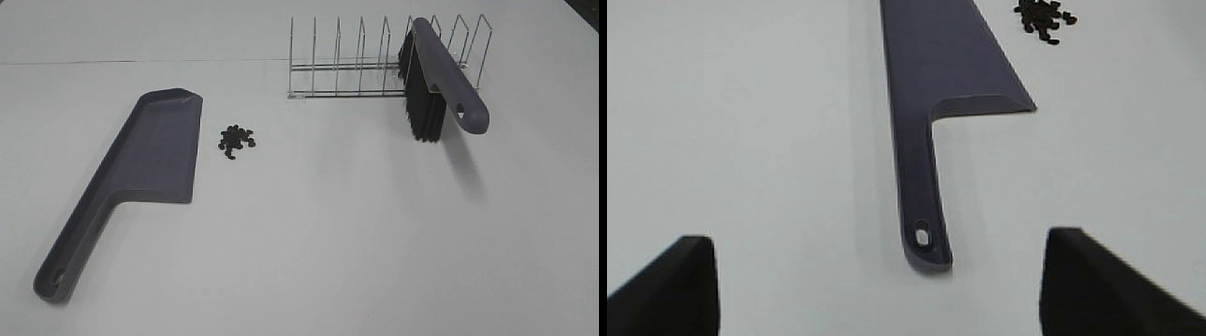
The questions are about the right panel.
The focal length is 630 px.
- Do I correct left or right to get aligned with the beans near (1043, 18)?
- Right
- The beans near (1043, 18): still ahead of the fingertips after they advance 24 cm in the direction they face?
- Yes
